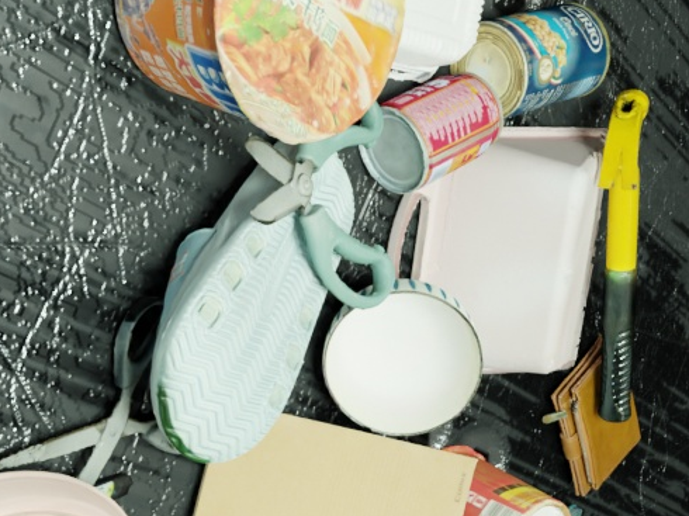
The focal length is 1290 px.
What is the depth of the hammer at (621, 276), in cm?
114.3
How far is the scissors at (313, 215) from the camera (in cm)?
84.8
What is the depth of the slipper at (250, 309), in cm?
83.3
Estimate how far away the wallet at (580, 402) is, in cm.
124.9
